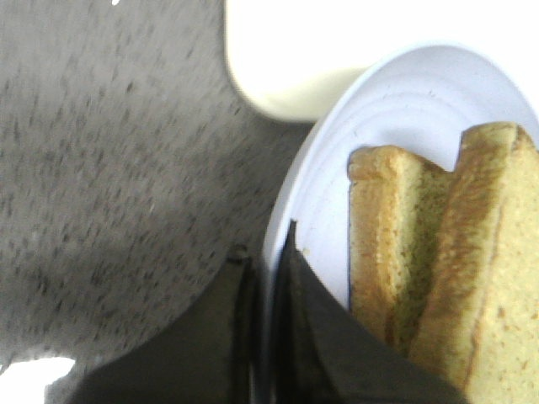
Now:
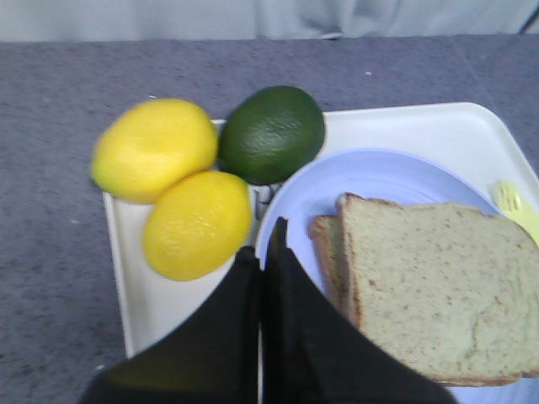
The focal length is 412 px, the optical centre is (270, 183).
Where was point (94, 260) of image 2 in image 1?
out of view
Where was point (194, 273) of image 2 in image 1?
out of view
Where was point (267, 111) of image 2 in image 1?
out of view
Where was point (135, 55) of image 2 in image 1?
out of view
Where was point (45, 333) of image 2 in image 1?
out of view
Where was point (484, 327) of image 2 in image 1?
out of view
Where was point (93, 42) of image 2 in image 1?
out of view
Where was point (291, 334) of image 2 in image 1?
on the gripper
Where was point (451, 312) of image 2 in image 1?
out of view
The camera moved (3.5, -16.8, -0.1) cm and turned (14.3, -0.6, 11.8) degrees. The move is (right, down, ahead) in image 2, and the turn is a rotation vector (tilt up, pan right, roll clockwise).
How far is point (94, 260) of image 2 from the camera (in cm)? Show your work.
In image 1: out of view, so can't triangulate
Depth by eye ≈ 27.4 cm
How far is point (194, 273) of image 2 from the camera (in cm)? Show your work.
In image 1: out of view, so can't triangulate
Depth by eye ≈ 25.0 cm
